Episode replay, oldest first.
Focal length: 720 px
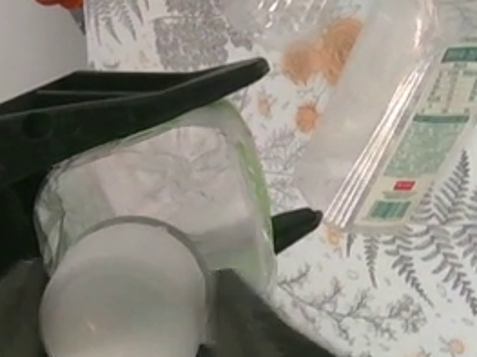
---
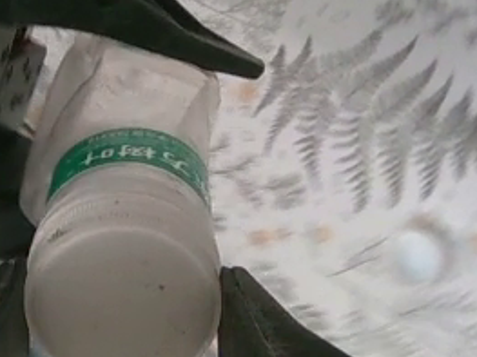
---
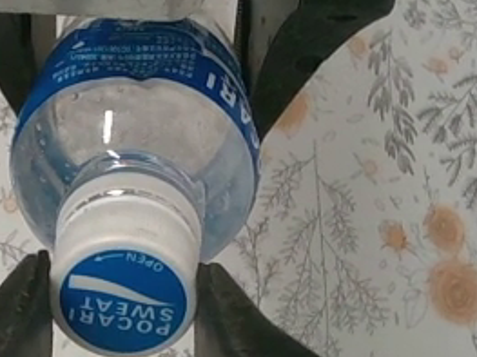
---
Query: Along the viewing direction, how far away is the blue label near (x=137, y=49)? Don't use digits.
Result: one hundred seventy-three millimetres
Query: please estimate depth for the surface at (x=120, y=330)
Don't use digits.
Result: one hundred thirty-five millimetres
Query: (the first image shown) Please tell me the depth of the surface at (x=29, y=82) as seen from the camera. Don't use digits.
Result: seven hundred eighty-four millimetres
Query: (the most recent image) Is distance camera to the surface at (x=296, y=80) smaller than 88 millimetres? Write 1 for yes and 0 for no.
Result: 0
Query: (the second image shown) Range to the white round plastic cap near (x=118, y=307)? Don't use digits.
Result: one hundred thirty-five millimetres
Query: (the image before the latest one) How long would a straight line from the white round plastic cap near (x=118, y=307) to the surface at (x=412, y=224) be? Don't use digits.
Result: two hundred ninety millimetres
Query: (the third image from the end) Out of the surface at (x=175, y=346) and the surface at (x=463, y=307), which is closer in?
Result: the surface at (x=175, y=346)
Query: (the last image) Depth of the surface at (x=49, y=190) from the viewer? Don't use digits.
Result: one hundred sixty-seven millimetres
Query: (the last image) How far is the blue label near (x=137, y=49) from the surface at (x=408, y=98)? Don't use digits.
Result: three hundred seventy-six millimetres
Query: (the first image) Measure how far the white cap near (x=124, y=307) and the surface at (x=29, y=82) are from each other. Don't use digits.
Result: six hundred ninety-seven millimetres
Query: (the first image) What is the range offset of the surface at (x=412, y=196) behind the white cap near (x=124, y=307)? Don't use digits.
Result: two hundred seventy-one millimetres
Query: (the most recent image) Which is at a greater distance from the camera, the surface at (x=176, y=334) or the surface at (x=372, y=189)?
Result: the surface at (x=372, y=189)
